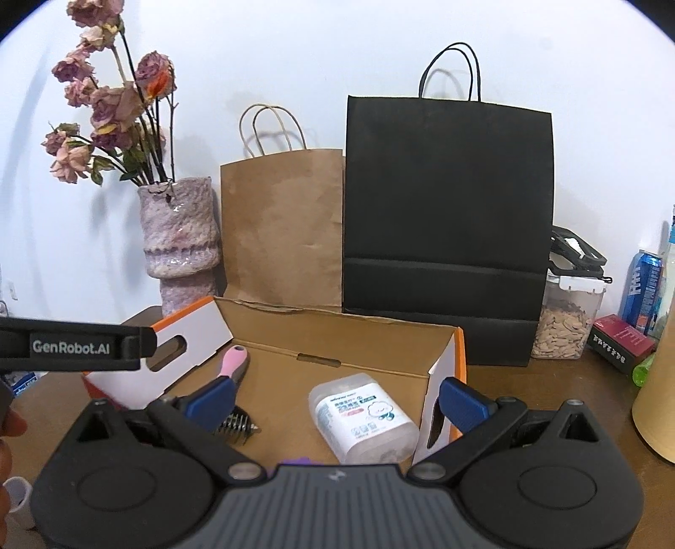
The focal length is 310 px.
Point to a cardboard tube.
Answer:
[658, 405]

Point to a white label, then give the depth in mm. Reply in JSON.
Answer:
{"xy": [362, 415], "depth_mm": 230}

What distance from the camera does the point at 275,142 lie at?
43.5 cm

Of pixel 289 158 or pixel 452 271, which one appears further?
pixel 289 158

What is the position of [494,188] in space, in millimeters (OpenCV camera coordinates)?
(172, -128, 299)

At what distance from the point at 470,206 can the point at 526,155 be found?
93mm

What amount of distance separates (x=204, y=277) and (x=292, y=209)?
0.602 feet

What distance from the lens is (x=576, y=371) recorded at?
1.069ft

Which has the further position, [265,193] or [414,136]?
[265,193]

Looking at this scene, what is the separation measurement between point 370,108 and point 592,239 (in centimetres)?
39.7

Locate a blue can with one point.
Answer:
(641,291)

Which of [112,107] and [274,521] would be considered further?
[112,107]

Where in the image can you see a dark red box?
(620, 342)

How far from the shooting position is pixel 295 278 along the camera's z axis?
0.419 meters

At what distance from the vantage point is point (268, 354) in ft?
1.301

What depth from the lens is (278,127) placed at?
1.394 ft

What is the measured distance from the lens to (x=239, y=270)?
18.27 inches

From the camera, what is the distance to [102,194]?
21.29 inches

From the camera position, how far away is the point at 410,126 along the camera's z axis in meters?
0.302

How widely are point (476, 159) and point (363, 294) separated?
0.208m

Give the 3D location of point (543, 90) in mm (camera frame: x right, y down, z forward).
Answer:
(307, -323, 310)
